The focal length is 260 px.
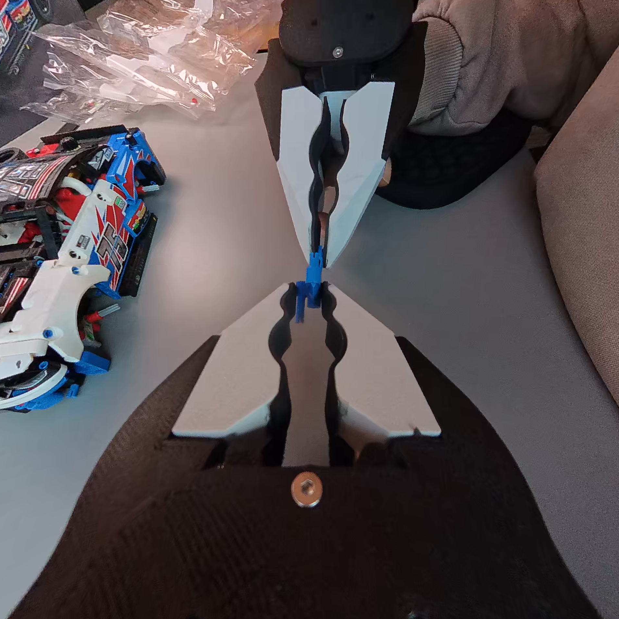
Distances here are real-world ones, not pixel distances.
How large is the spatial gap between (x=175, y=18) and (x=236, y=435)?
62.0 cm

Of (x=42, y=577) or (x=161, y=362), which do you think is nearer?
(x=42, y=577)

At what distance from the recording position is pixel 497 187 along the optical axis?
0.794ft

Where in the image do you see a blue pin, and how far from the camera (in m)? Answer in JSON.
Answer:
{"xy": [316, 263], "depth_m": 0.143}

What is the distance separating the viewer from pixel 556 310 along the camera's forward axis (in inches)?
7.03

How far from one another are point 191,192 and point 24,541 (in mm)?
294

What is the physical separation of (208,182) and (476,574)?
13.36 inches

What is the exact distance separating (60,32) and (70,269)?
0.399 metres

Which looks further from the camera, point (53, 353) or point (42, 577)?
point (53, 353)

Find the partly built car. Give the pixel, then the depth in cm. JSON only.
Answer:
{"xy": [64, 261], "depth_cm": 18.3}

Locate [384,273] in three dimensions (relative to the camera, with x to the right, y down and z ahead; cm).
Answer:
(5.9, -2.8, 20.8)

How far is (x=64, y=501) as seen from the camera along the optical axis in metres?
0.151

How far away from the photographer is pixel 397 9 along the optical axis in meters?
0.137

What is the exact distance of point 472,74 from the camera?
21.6 cm

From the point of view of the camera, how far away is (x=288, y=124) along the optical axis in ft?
0.495

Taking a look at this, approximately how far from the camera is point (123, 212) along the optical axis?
0.775ft

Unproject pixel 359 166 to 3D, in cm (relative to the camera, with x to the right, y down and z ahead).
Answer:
(2.7, -7.7, 14.3)

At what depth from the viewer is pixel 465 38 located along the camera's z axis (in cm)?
19.8
